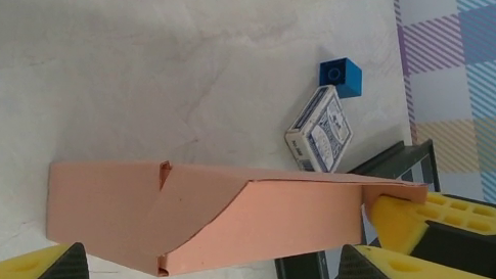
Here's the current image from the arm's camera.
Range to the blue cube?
42.9 centimetres.
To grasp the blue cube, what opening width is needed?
4.5 centimetres.
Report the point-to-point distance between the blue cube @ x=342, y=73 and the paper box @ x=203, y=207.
33.6 centimetres.
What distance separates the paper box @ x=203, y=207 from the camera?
13.5 centimetres.
